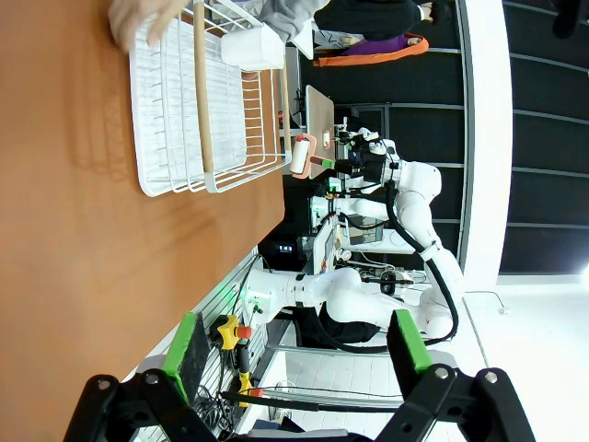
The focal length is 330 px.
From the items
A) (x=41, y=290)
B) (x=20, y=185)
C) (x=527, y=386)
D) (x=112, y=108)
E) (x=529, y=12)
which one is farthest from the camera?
(x=529, y=12)

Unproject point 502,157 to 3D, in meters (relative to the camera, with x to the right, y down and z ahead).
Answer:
(2.023, -0.671, 2.770)

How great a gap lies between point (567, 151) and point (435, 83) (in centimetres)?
163.2

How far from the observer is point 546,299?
283.3 cm

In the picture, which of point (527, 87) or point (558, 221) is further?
point (558, 221)

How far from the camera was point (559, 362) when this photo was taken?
2084 millimetres

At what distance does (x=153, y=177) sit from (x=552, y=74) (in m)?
3.709

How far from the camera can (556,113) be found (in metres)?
2.509

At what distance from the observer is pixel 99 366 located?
376 mm

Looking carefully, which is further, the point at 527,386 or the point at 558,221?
the point at 558,221

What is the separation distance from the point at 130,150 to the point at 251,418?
1.017 m

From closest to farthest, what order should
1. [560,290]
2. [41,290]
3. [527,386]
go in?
1. [41,290]
2. [527,386]
3. [560,290]

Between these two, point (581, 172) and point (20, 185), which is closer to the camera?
point (20, 185)

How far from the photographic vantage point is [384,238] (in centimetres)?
275.8

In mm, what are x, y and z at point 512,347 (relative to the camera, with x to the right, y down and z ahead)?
(1945, 1085, 2395)

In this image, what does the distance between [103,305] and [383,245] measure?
2.584 metres

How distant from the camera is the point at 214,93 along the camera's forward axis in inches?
27.73

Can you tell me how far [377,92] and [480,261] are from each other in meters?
2.042

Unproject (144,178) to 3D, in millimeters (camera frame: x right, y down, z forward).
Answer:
(-231, -74, 479)

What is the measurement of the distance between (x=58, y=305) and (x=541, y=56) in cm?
387.3

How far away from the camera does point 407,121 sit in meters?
2.999

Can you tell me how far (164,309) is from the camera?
0.535 meters

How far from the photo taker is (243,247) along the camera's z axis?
87.1 centimetres
